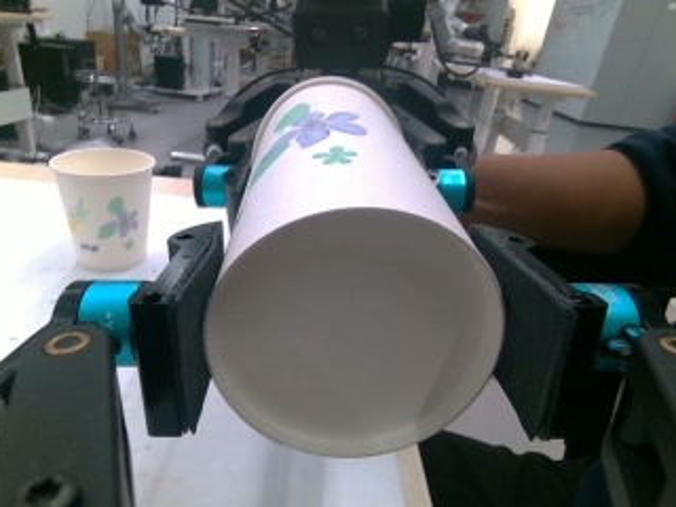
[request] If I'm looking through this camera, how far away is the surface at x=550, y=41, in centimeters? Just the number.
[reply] 393.9
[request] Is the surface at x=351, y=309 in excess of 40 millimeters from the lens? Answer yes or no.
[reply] Yes
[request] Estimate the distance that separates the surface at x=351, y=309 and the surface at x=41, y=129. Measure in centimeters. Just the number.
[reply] 341.7
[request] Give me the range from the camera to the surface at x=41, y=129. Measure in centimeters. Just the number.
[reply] 279.5
